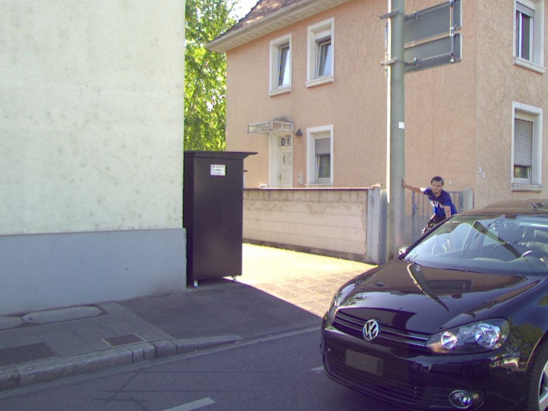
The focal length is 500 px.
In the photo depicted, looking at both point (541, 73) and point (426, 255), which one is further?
point (541, 73)

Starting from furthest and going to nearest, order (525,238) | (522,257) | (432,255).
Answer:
(525,238) → (522,257) → (432,255)

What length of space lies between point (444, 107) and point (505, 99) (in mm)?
1620

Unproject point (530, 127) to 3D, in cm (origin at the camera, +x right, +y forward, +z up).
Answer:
(719, 1364, 212)

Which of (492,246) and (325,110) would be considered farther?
(325,110)

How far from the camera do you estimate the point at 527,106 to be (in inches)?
521

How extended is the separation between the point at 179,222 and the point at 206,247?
22.8 inches

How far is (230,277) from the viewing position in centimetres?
831

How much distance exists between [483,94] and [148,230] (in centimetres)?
888

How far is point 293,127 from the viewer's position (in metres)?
17.4

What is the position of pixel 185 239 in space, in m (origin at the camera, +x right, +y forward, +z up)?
(-1.25, 7.31, -0.47)

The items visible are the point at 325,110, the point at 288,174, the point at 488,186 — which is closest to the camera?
the point at 488,186

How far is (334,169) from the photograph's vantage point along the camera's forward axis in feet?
52.0

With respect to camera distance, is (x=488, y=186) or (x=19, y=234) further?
(x=488, y=186)

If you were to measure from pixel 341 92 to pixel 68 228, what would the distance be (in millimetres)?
10782

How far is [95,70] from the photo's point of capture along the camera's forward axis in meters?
6.60

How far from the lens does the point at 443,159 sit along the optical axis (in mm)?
12555

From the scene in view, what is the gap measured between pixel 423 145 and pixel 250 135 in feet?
27.2

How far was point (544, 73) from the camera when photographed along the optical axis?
44.7 feet

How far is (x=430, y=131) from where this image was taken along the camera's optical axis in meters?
12.9

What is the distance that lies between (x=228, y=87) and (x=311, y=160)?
6.22 m

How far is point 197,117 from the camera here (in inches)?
1110

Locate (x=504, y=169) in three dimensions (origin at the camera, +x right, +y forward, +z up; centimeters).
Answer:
(590, 1252, 89)
